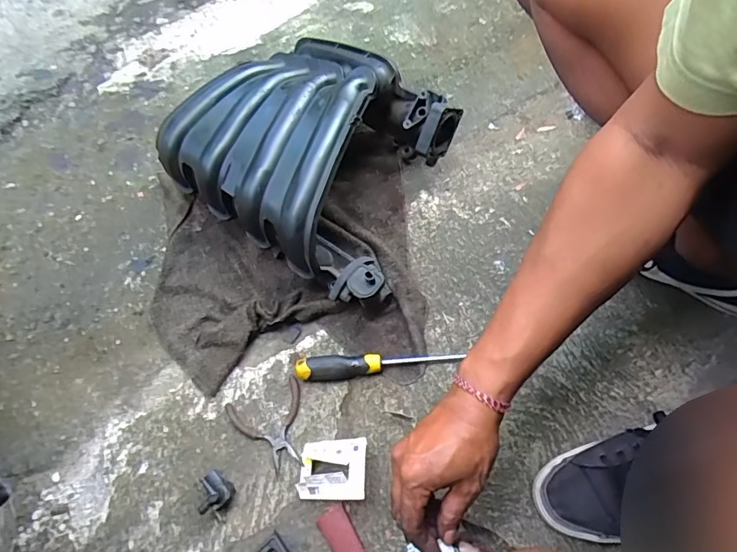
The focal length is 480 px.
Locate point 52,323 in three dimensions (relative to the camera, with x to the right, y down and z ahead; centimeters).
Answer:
(-47.0, 7.1, 71.1)

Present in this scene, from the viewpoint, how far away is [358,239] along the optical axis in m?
0.718

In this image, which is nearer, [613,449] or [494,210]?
[613,449]

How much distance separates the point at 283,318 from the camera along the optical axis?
0.663 m

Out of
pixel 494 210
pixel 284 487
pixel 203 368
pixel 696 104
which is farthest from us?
pixel 494 210

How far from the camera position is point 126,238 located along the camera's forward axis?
77.7 cm

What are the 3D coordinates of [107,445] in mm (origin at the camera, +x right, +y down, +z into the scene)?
(-344, 224, 630)

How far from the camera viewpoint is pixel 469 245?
0.718 metres

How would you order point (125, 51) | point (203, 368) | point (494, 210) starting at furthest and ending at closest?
point (125, 51) > point (494, 210) > point (203, 368)

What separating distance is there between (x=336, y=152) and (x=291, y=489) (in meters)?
0.429

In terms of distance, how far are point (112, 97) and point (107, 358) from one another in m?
0.514

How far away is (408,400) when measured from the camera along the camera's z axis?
2.023ft

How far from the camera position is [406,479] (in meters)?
0.385

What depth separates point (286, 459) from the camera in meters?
0.601

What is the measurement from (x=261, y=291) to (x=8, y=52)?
0.764 m

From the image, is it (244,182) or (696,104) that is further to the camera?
(244,182)

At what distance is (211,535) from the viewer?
57.3cm

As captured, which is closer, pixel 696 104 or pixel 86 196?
pixel 696 104

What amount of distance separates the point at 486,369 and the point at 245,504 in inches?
14.66

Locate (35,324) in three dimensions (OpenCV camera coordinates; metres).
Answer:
(-0.494, 0.072, 0.710)

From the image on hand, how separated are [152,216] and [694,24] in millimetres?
752

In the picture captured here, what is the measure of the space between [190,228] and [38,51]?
56.6cm

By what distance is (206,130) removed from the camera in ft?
2.203
